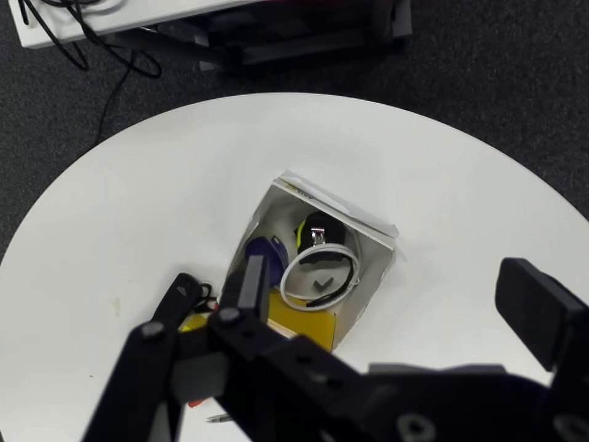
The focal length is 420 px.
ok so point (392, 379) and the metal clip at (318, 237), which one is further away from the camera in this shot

The metal clip at (318, 237) is more distant.

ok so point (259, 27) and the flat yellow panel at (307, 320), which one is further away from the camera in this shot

Point (259, 27) is more distant.

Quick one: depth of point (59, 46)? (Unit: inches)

Close to 23.9 in.

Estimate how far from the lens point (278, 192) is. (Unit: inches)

Looks like 24.3 in.

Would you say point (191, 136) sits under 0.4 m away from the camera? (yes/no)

No

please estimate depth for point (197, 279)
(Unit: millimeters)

I'd estimate 687 mm.

